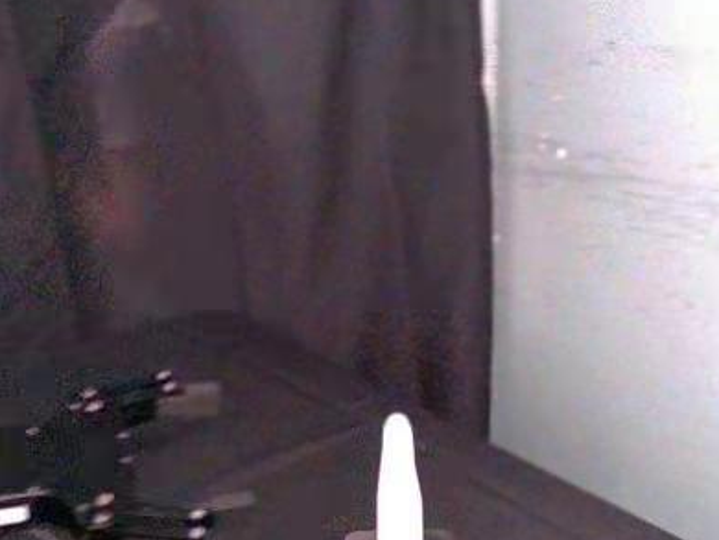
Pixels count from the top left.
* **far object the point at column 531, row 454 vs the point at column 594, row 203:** the point at column 531, row 454
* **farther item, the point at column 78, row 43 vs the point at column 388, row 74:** the point at column 388, row 74
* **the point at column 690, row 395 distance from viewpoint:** 0.764 metres
